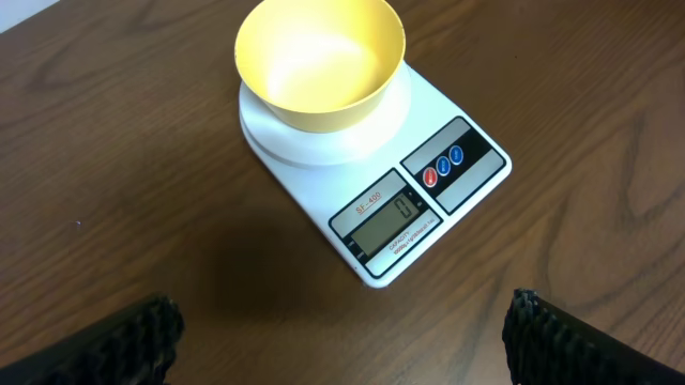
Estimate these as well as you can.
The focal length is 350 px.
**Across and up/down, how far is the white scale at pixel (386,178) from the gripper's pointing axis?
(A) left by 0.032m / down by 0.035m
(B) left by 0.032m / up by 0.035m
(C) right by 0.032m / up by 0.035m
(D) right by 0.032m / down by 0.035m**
(D)

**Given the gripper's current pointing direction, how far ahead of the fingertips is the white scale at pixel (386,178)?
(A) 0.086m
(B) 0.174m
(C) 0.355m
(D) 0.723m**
(B)

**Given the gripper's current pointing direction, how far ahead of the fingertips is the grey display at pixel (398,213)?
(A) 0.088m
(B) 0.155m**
(B)

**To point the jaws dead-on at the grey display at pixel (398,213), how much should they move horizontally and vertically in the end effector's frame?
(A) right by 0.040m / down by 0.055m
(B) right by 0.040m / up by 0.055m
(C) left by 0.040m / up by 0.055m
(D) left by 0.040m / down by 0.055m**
(A)

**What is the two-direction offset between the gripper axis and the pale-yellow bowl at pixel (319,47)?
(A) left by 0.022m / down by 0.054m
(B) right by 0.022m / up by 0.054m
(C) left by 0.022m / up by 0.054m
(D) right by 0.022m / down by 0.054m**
(C)

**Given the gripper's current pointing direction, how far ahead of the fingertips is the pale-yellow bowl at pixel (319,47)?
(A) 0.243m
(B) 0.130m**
(A)

